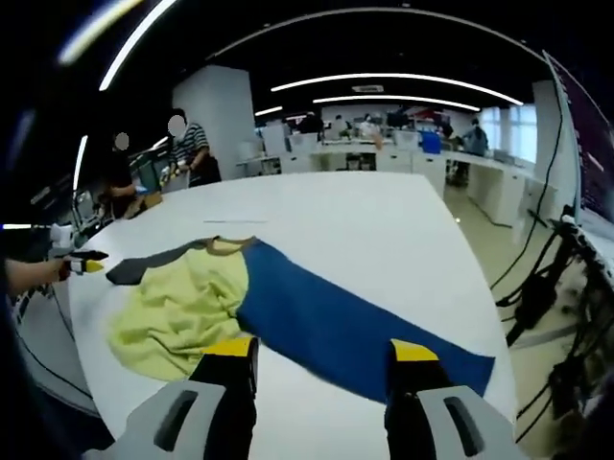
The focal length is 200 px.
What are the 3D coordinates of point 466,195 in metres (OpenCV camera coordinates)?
(2.539, -0.847, 2.703)

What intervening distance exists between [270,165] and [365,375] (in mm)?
3185

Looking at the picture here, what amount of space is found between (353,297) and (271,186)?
73.5 centimetres

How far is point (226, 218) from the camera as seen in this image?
23.21 inches

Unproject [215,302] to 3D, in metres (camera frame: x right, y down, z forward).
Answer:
(-0.142, 0.080, 0.251)

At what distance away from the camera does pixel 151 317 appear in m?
0.23

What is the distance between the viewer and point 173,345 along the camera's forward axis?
0.623ft

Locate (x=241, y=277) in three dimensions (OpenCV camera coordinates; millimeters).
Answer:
(-122, 53, 311)

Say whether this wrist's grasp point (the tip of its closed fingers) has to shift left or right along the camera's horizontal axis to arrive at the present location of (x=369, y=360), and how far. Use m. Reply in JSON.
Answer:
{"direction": "right", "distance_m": 0.042}

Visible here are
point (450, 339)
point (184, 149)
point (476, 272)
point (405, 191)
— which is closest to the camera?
point (450, 339)

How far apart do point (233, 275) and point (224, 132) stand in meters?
3.14

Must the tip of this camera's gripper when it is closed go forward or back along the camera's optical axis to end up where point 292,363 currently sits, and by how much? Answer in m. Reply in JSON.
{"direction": "forward", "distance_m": 0.052}

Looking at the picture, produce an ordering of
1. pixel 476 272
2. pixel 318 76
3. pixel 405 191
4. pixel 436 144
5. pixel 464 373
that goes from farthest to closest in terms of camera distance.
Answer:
pixel 318 76 > pixel 436 144 > pixel 405 191 > pixel 476 272 > pixel 464 373

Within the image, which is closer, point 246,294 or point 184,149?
point 246,294

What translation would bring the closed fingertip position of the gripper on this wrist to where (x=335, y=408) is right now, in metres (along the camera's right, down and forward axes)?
(0.005, 0.088, 0.007)

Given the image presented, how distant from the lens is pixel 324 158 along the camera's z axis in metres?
2.75

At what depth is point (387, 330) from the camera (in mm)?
210

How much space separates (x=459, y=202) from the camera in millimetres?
2467

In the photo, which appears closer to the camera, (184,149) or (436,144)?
(184,149)

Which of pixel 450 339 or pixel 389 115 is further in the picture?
pixel 389 115

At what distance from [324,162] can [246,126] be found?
5.295 feet

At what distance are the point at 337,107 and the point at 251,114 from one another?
2394 millimetres

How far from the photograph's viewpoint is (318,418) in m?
0.13

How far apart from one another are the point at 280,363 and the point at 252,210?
0.53 meters

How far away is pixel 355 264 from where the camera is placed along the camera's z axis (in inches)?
13.13

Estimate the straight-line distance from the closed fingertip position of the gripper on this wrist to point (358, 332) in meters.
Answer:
0.10

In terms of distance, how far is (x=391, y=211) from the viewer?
1.653ft
